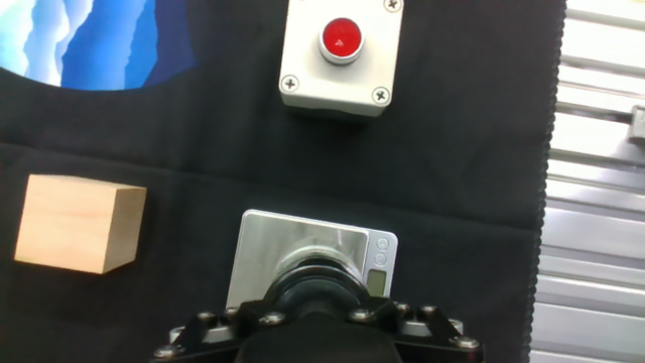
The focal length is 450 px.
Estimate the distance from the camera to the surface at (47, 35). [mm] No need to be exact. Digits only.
373

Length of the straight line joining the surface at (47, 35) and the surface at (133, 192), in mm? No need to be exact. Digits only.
153

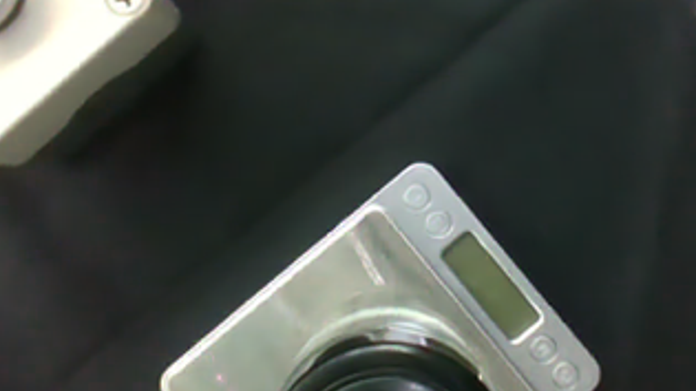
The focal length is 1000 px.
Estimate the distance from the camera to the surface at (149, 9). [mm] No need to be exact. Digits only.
295

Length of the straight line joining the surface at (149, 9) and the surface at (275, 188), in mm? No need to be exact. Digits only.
102

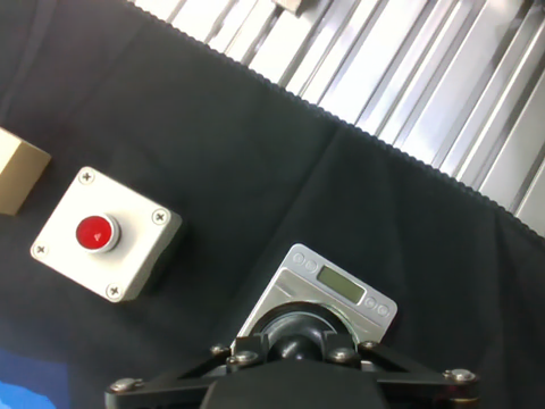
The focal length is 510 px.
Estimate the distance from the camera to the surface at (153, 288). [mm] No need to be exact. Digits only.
441

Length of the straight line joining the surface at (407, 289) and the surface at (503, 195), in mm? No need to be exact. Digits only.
123

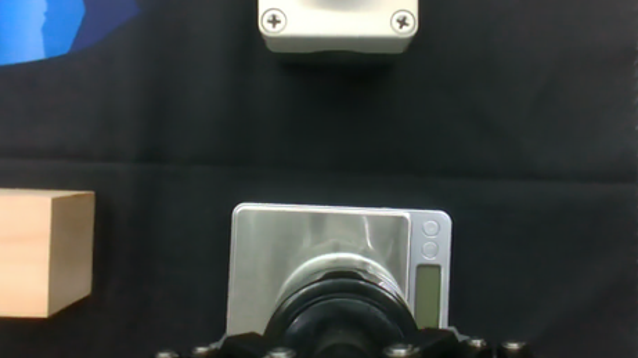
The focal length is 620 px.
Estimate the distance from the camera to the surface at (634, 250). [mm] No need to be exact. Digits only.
371

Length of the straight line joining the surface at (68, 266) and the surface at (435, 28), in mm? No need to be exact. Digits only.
246

